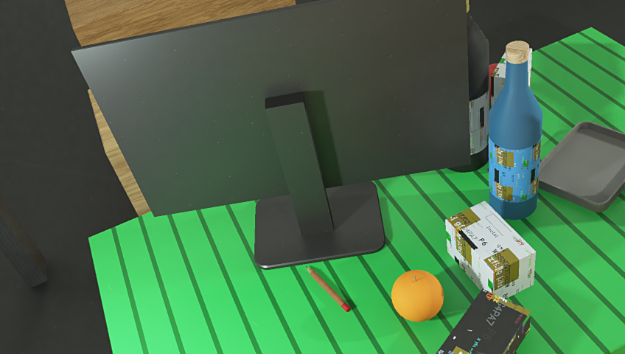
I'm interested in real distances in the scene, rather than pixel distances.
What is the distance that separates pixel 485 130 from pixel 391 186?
0.19 metres

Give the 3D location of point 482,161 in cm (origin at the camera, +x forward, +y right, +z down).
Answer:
(114.9, 29.8, -2.6)

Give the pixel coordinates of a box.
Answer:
(490, 251)

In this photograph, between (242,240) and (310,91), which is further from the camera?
(242,240)

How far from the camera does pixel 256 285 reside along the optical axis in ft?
3.46

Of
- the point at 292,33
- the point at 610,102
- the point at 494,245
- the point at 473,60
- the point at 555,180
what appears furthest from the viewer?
the point at 610,102

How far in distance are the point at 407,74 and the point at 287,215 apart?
0.35 m

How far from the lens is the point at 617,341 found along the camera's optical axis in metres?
0.87

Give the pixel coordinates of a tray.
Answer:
(586,167)

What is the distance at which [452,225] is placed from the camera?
972 millimetres

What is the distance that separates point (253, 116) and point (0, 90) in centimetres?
302.5

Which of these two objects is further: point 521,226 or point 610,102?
point 610,102

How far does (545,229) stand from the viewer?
3.380 feet

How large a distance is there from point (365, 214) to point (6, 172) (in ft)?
7.73

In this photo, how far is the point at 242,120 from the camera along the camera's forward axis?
96.7 cm

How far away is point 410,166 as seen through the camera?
1.04m

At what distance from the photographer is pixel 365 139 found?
100.2 cm

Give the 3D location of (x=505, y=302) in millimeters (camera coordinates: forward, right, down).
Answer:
(892, 263, 171)

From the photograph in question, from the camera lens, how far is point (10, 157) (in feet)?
9.94
